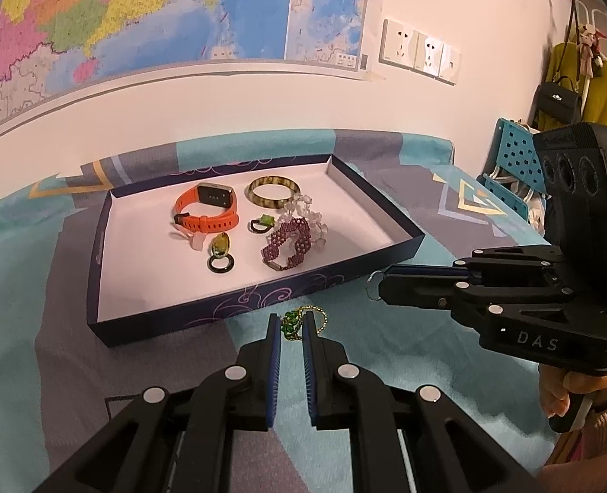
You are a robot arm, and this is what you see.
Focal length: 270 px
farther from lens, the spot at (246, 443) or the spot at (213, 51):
the spot at (213, 51)
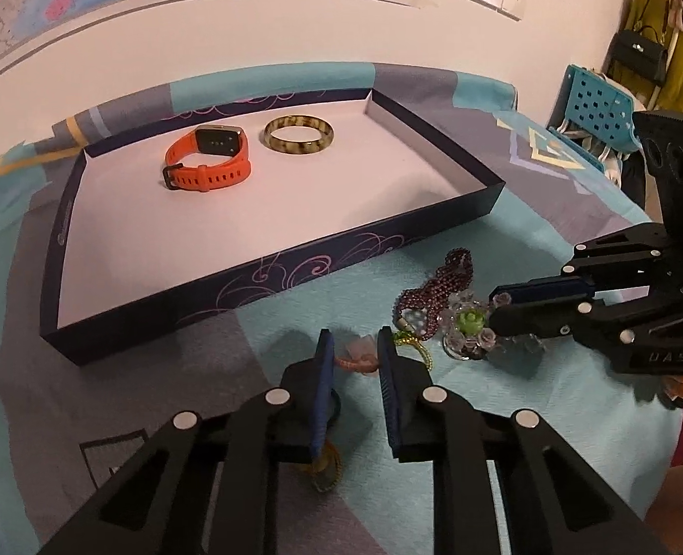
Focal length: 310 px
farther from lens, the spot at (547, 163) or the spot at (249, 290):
the spot at (547, 163)
